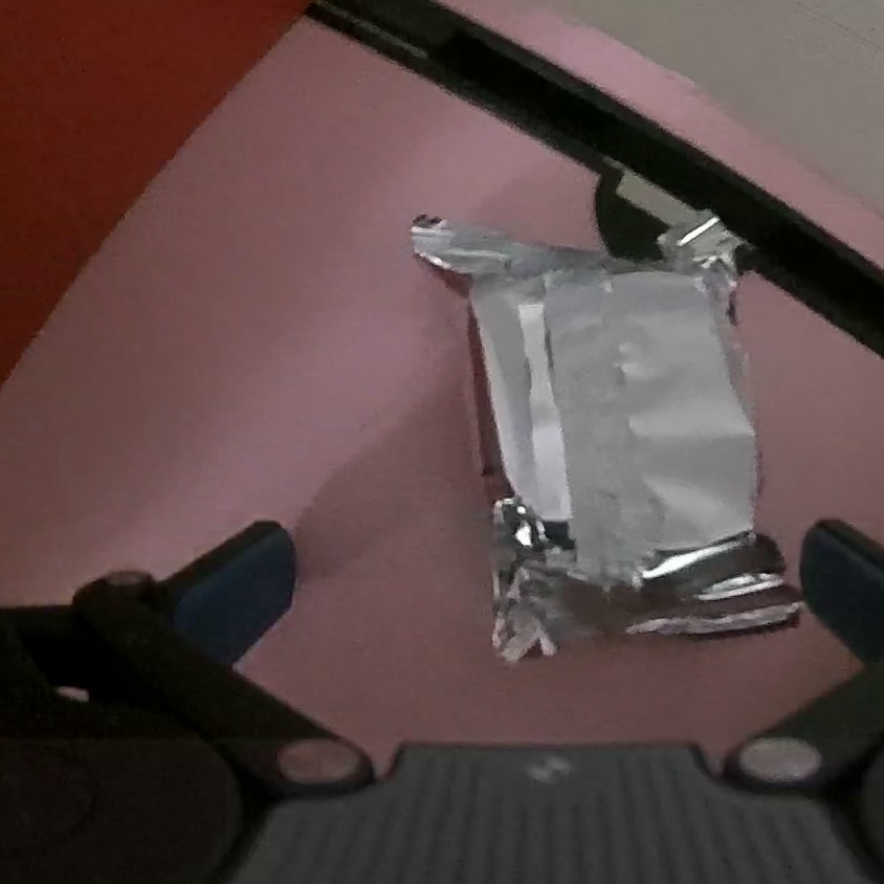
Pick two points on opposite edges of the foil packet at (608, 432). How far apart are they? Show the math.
Real size ≈ 7.6 cm
Edge pixels: (577, 250), (643, 634)
Size in pixels = sqrt((643 - 577)^2 + (634 - 250)^2) = 390 px
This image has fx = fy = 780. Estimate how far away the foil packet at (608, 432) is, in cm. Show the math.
Distance = focal length * real size / size in pixels = 780 * 7.6 / 390 = 15.2 cm
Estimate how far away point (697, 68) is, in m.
0.53
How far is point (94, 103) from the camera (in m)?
0.13
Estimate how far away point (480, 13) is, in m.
0.19
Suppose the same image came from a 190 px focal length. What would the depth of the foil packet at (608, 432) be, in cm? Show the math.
Distance = focal length * real size / size in pixels = 190 * 7.6 / 390 = 3.7 cm
